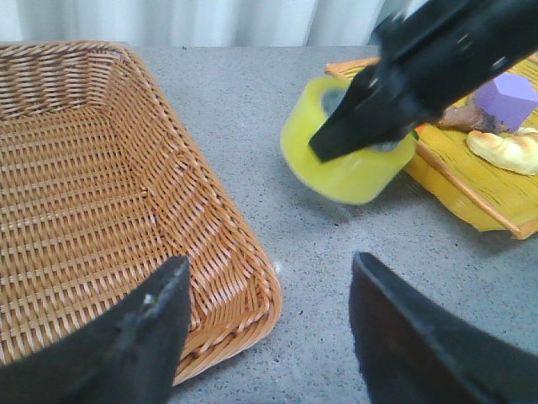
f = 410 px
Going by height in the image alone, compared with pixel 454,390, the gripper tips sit higher.
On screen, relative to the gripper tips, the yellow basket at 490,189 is higher.
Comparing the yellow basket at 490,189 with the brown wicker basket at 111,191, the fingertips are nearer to the brown wicker basket.
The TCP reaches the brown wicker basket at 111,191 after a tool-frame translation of 12.8 cm left, 5.5 cm down and 22.8 cm forward.
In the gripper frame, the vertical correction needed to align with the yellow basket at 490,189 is 10.3 cm down.
